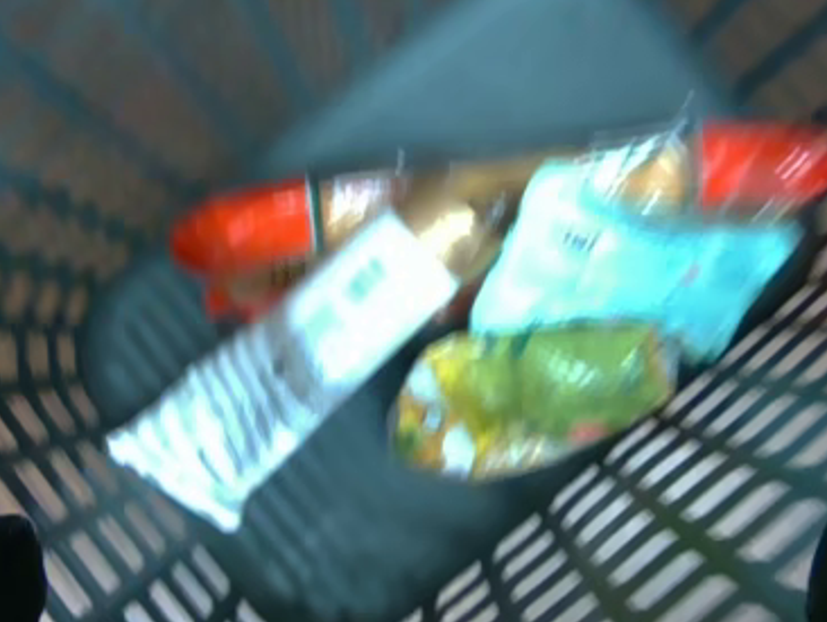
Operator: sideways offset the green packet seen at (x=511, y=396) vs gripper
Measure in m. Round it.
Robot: Right 0.04 meters
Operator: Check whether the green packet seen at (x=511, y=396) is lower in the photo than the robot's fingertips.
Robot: No
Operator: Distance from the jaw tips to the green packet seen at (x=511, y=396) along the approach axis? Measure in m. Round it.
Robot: Approximately 0.22 meters
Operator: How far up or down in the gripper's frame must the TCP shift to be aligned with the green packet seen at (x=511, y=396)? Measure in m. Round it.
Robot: Down 0.12 meters
